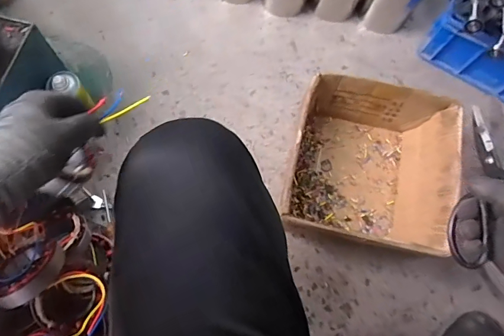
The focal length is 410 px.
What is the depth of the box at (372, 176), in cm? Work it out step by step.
Opposite edges: (293, 148), (463, 182)
Actual size ≈ 34.1 cm
Size in the image = sqrt((463 - 293)^2 + (182 - 148)^2) = 173 px
Distance from the camera = focal length * actual size / size in the image = 410 * 34.1 / 173 = 80.8 cm
